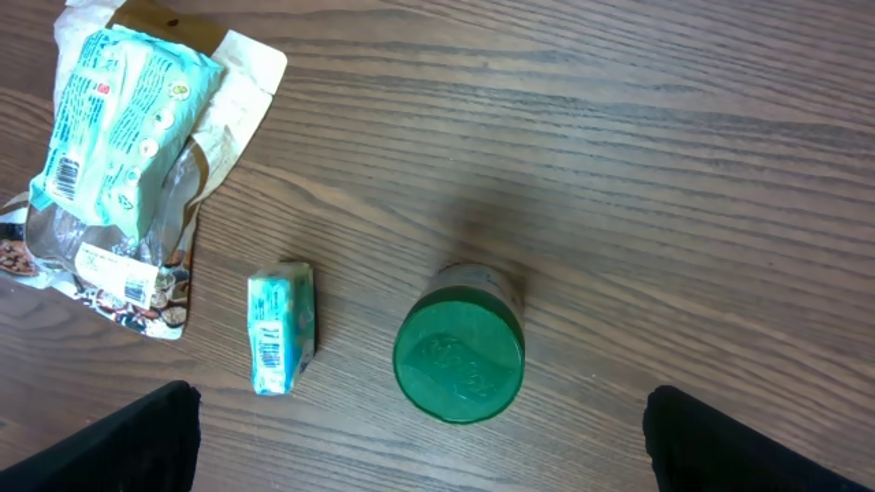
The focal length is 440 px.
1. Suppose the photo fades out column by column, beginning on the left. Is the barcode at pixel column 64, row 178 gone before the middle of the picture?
Yes.
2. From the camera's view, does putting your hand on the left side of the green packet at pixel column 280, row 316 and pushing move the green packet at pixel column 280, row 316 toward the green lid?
Yes.
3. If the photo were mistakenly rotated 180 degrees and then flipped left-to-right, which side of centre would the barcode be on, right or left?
Left.
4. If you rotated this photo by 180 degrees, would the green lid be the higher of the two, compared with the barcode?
Yes.
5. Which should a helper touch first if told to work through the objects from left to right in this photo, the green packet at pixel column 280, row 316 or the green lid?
The green packet.
